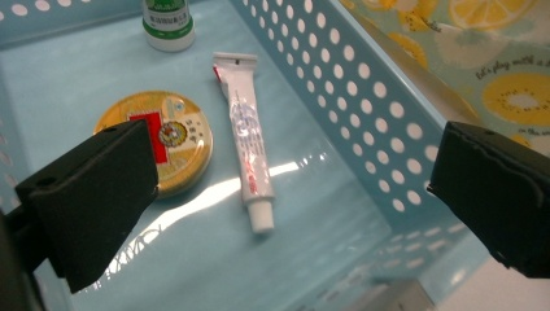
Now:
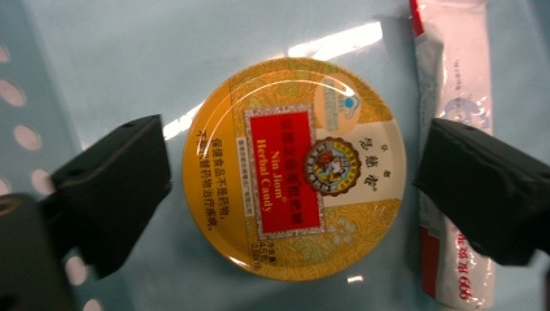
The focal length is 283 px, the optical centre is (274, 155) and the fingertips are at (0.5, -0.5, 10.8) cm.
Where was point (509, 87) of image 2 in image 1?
[278, 106]
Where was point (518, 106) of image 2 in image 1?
[285, 113]
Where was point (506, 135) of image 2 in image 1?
[281, 126]
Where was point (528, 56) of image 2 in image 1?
[286, 93]
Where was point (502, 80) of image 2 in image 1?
[274, 103]
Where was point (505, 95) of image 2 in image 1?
[276, 109]
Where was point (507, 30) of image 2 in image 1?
[274, 84]
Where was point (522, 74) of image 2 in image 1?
[284, 100]
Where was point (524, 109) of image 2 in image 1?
[288, 114]
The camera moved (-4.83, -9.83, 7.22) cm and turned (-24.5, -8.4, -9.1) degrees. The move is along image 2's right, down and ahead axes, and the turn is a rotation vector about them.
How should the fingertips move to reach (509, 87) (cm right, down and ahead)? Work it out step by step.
Same point in image 1: (278, 106)
Lens distortion: small
Corrected for the turn = (278, 106) rotated by (24.5, 8.4, 9.1) degrees = (346, -35)
Parallax in x = 346 − 509 = -163 px
Pixels from centre = 346 − 274 = 72 px
Depth = (focal length × move right − pixels from centre × move ahead) ÷ parallax = (283 × (-4.83) − 72 × 7.22) ÷ (-163) = (-1366.89 − 519.84) ÷ (-163) = -1886.73 ÷ (-163) = 11.6 cm
Right of the camera = (x − centre x) × depth ÷ focal length = (509 − 274) × 11.6 ÷ 283 = 9.6 cm
Down from the camera = (y − centre y) × depth ÷ focal length = (87 − 155) × 11.6 ÷ 283 = -2.8 cm
From the fingertips = (right, down, depth) − fingertips = (9.6, -2.8, 11.6) − (0.5, -0.5, 10.8) = (9.1, -2.3, 0.8) cm
Would the fingertips close on that exact spot? no
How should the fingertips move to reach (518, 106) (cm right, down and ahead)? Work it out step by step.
Same point in image 1: (285, 113)
Lens distortion: small
Corrected for the turn = (285, 113) rotated by (24.5, 8.4, 9.1) degrees = (352, -24)
Parallax in x = 352 − 518 = -166 px
Pixels from centre = 352 − 274 = 78 px
Depth = (focal length × move right − pixels from centre × move ahead) ÷ parallax = (283 × (-4.83) − 78 × 7.22) ÷ (-166) = (-1366.89 − 563.16) ÷ (-166) = -1930.05 ÷ (-166) = 11.6 cm
Right of the camera = (x − centre x) × depth ÷ focal length = (518 − 274) × 11.6 ÷ 283 = 10.0 cm
Down from the camera = (y − centre y) × depth ÷ focal length = (106 − 155) × 11.6 ÷ 283 = -2.0 cm
From the fingertips = (right, down, depth) − fingertips = (10.0, -2.0, 11.6) − (0.5, -0.5, 10.8) = (9.5, -1.5, 0.8) cm
Would the fingertips close on that exact spot? no
